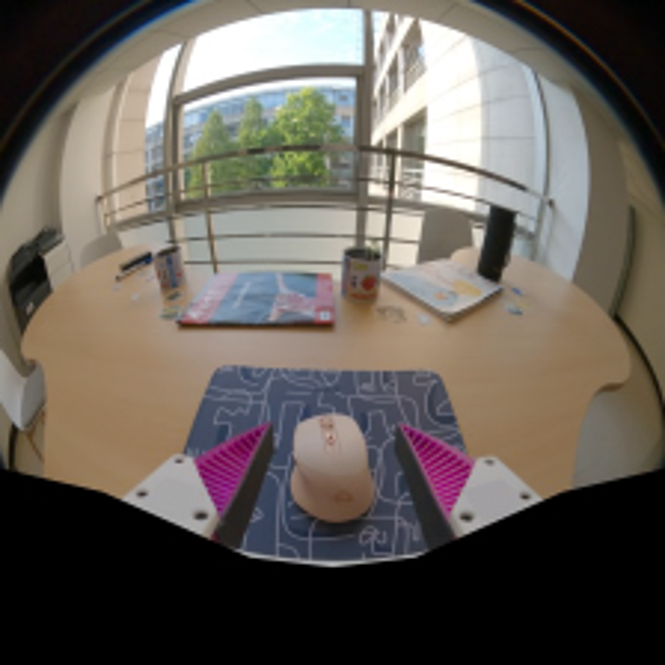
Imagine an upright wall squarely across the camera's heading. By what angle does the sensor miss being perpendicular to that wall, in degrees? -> 53
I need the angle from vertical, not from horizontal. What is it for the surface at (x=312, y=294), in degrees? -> 89
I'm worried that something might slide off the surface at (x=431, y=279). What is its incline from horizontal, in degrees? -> 0
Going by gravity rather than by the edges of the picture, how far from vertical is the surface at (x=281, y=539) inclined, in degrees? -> 89
